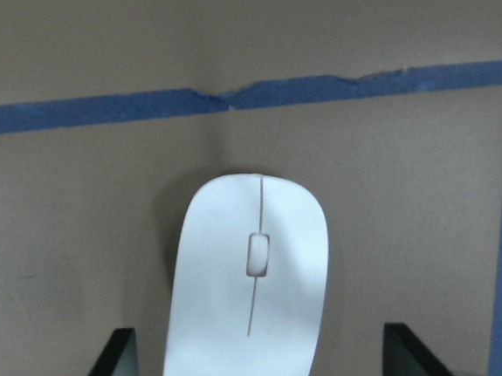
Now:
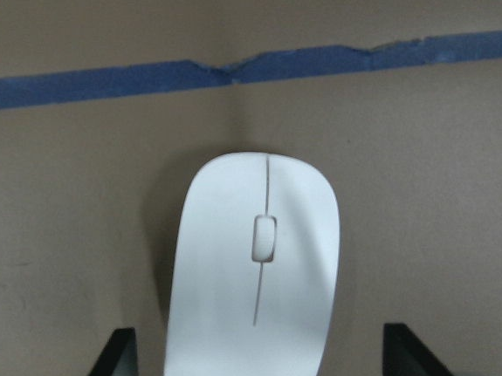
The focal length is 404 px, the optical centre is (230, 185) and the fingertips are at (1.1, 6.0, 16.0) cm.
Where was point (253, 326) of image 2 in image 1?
[247, 336]
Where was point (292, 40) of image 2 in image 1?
[284, 70]
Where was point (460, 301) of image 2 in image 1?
[443, 310]
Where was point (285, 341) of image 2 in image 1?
[277, 349]
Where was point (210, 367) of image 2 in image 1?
[207, 372]
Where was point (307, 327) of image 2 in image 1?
[298, 335]
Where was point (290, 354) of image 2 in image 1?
[282, 361]
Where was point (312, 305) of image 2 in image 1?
[302, 316]
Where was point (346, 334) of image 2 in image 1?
[335, 343]
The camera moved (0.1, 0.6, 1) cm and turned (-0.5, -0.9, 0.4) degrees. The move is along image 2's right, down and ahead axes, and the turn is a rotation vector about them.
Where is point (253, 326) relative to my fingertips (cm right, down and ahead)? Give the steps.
Same point in image 1: (247, 336)
Lens distortion: small
Corrected for the turn = (247, 336) rotated by (0.5, 0.9, -0.4) degrees = (254, 332)
Disparity in y = 332 - 326 = 6 px, too small to triangulate
Depth ≈ 14.0 cm
Right of the camera = (x - centre x) · depth / focal length = (253 - 230) · 14.0 / 404 = 0.8 cm
Down from the camera = (y - centre y) · depth / focal length = (326 - 185) · 14.0 / 404 = 4.9 cm
Offset = (right, down, depth) - fingertips = (0.8, 4.9, 14.0) - (1.1, 6.0, 16.0) = (-0.3, -1.1, -2.0) cm
Would closing now pinch that exact spot? maybe
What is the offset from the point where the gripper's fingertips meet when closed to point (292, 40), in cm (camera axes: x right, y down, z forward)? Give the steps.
Same point in image 1: (284, 70)
Lens distortion: small
Corrected for the turn = (284, 70) rotated by (0.5, 0.9, -0.4) degrees = (290, 66)
Disparity in y = 66 - 40 = 26 px
Pixels from centre = 66 - 185 = -119 px
Depth = (focal length · move down - pixels from centre · move ahead) / disparity = (404 · 0.6 - (-119) · 1) / 26 = (242.4 - (-119)) / 26 = 361.4 / 26 = 13.9 cm
Right of the camera = (x - centre x) · depth / focal length = (292 - 230) · 13.9 / 404 = 2.1 cm
Down from the camera = (y - centre y) · depth / focal length = (40 - 185) · 13.9 / 404 = -5.0 cm
Offset = (right, down, depth) - fingertips = (2.1, -5.0, 13.9) - (1.1, 6.0, 16.0) = (1.0, -11.0, -2.1) cm
Would closing now pinch that exact spot? no
